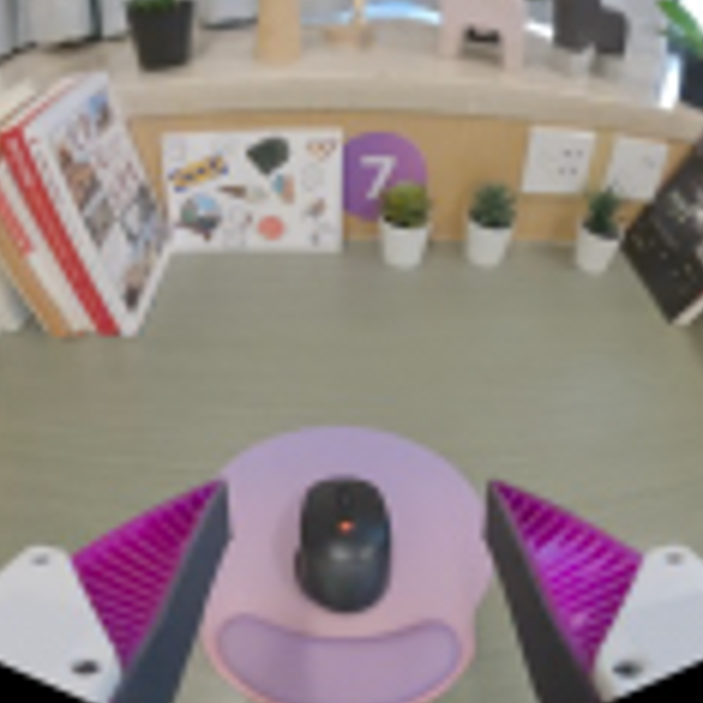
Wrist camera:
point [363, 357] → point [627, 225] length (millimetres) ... 437
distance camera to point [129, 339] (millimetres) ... 526
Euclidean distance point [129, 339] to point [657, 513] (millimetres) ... 546
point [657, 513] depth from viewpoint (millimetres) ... 391
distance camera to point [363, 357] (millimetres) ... 524
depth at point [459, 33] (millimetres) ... 558
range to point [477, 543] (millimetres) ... 379
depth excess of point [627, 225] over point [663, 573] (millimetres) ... 563
